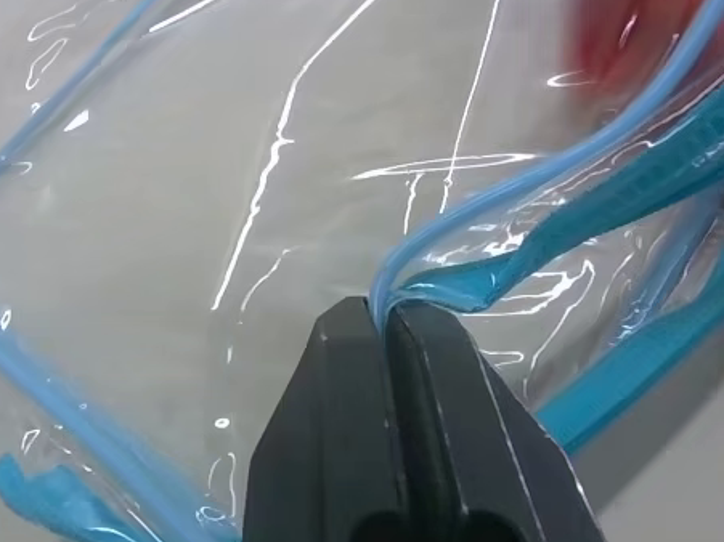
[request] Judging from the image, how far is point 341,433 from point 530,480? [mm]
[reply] 19mm
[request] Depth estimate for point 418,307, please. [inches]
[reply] That's 3.3in.
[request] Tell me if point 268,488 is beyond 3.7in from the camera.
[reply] no
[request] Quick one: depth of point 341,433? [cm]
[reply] Estimated at 6.4cm.
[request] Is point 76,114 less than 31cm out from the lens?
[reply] yes
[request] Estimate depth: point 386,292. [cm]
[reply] It's about 9.3cm away.
